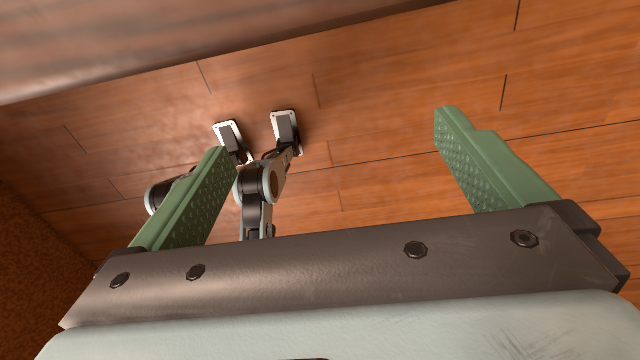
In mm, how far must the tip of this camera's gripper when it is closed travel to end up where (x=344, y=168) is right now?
1027

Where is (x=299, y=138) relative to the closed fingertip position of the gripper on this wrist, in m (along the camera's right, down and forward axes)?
(-0.082, -0.139, 0.917)

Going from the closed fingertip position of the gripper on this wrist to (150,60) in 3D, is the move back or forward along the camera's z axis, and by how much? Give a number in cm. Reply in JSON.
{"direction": "forward", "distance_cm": 3.4}

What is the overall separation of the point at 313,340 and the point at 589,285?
4.7cm

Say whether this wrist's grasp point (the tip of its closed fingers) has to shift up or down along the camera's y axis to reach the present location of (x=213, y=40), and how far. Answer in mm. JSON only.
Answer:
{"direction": "up", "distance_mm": 68}

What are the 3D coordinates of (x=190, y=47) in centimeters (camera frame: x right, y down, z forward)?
(-8.3, -8.5, 17.9)

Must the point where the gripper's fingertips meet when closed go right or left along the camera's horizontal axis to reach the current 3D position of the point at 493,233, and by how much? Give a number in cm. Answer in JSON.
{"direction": "right", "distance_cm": 3.2}

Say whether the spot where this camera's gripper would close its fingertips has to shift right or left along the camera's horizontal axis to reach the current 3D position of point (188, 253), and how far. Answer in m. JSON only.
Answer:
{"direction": "left", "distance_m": 0.038}

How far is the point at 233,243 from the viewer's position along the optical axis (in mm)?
71

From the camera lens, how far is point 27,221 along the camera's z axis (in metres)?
1.35

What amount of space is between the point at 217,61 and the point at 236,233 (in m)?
0.84

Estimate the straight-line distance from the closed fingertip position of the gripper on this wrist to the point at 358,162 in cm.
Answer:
101.5

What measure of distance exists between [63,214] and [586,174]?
94.44 inches

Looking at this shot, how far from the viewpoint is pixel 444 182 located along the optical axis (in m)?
1.20

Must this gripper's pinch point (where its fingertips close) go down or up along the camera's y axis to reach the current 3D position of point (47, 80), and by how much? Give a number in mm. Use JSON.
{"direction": "up", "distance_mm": 50}

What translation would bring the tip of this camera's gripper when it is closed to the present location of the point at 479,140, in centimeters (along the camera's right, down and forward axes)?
(5.6, 0.5, -4.6)

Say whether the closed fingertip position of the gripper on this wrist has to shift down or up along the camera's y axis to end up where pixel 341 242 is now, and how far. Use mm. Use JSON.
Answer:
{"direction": "down", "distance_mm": 34}

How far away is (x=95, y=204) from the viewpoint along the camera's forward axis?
1.35m

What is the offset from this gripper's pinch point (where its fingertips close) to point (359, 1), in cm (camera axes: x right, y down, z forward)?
(1.9, -8.3, 0.9)

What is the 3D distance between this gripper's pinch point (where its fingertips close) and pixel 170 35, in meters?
0.12
